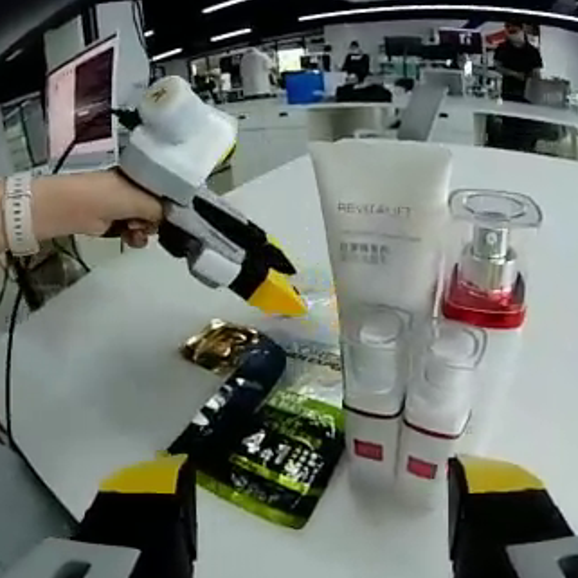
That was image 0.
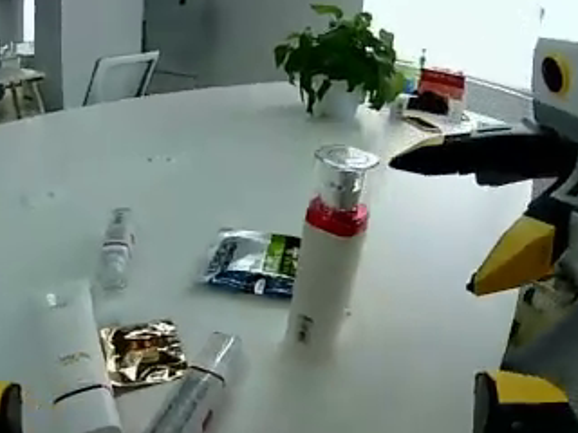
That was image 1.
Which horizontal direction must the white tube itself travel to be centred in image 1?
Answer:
right
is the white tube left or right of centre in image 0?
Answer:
right
